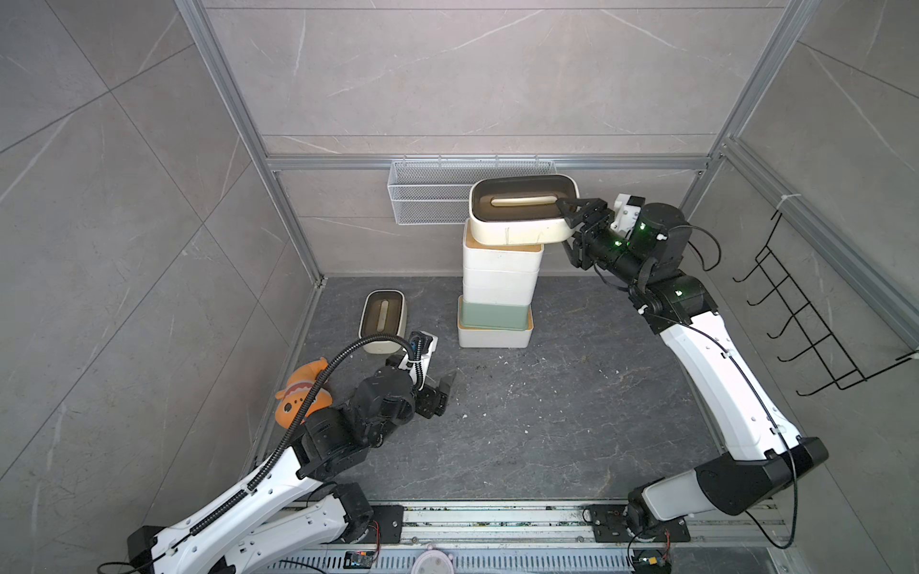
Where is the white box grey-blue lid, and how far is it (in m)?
(479, 286), 0.848 m
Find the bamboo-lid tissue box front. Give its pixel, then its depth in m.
(515, 287), 0.840 m
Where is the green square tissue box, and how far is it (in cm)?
(513, 316), 92.7 cm
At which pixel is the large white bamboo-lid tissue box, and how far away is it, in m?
(468, 336), 0.996 m
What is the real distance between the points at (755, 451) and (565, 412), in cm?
53.7
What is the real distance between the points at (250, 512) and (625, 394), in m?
0.874
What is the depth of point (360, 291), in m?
1.191
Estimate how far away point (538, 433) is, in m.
0.883
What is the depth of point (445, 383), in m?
0.588
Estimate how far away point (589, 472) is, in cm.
82.8
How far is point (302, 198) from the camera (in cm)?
104.5
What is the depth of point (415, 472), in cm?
82.4
